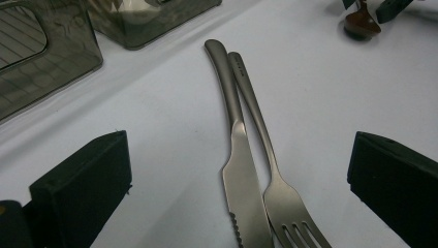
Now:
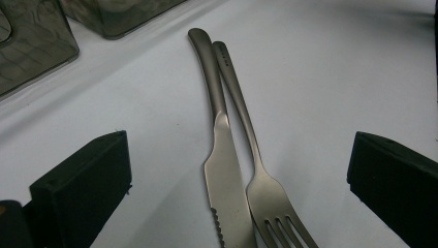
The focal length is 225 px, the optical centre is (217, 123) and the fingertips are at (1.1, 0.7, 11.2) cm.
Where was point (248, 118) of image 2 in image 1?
[264, 127]
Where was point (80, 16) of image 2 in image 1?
[104, 28]
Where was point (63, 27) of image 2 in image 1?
[90, 39]
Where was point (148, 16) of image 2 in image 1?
[166, 27]
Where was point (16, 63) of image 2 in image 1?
[46, 72]
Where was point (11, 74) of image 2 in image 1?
[42, 83]
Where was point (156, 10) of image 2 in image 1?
[174, 22]
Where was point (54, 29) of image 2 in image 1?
[81, 41]
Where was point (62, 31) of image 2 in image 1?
[88, 43]
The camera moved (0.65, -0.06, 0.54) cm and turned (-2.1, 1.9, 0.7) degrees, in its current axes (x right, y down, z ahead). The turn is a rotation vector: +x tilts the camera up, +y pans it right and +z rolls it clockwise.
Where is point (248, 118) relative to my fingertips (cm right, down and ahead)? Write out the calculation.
In image 1: (264, 127)
Lens distortion: small
With the camera's turn undone = (264, 127) rotated by (2.1, -1.9, -0.7) degrees = (256, 118)
Parallax in x = 256 - 248 = 8 px, too small to triangulate
Estimated depth ≈ 15.4 cm
Right of the camera = (x - centre x) · depth / focal length = (248 - 217) · 15.4 / 225 = 2.1 cm
Down from the camera = (y - centre y) · depth / focal length = (118 - 123) · 15.4 / 225 = -0.3 cm
Offset = (right, down, depth) - fingertips = (2.1, -0.3, 15.4) - (1.1, 0.7, 11.2) = (1.0, -1.0, 4.2) cm
Between the fingers? no
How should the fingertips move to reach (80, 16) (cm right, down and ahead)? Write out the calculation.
In image 1: (104, 28)
Lens distortion: small, but there's too little parallax to triangulate reliably
Estimated depth ≈ 19.1 cm
Right of the camera ≈ -11.9 cm
Down from the camera ≈ -9.3 cm
Offset = (right, down, depth) - fingertips = (-11.9, -9.3, 19.1) - (1.1, 0.7, 11.2) = (-13.0, -10.0, 7.9) cm
Between the fingers? no
